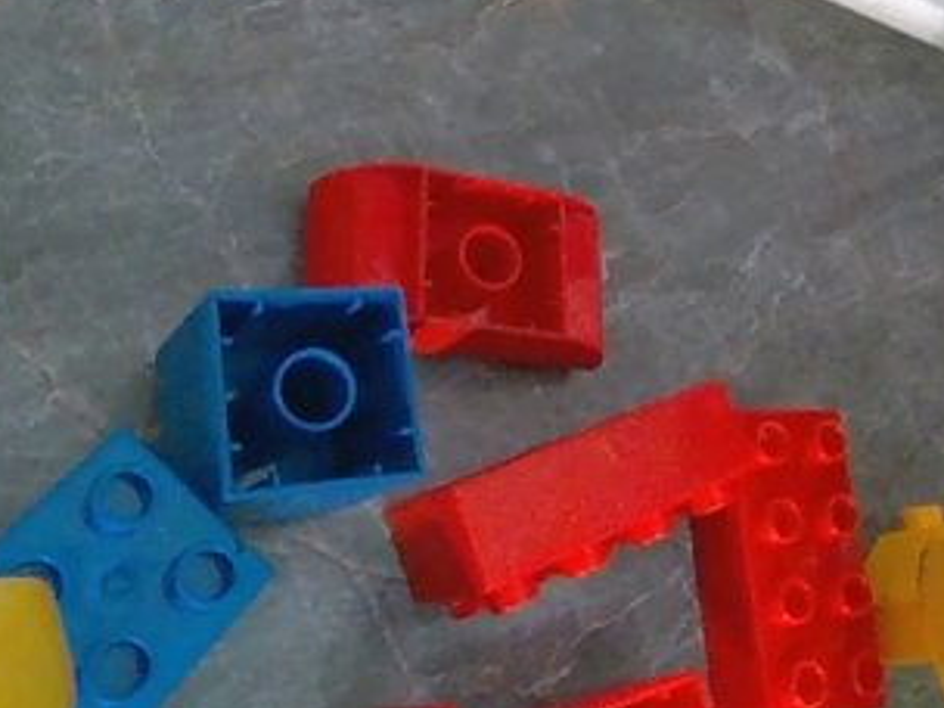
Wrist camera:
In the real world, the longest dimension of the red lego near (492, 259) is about 6cm.
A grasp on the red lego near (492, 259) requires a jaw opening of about 4cm.
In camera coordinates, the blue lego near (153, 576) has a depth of 17cm.
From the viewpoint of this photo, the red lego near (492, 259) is 24cm away.
